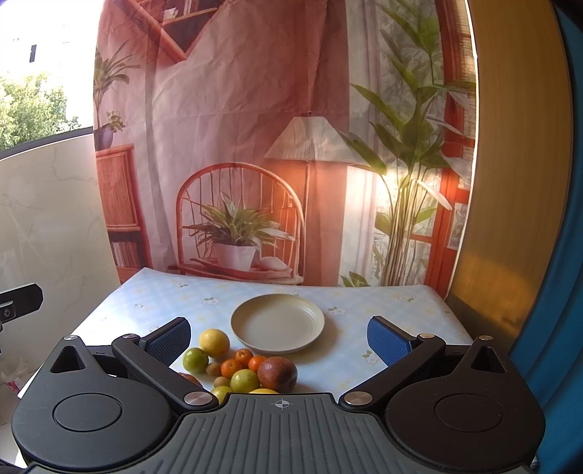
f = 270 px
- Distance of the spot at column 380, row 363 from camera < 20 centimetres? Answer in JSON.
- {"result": false}
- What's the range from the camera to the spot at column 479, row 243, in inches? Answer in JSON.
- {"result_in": 26}
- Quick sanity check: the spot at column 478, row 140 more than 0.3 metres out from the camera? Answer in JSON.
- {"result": true}
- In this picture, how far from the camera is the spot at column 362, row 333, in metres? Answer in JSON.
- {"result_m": 0.55}
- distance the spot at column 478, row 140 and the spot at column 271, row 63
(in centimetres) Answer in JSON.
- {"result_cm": 61}
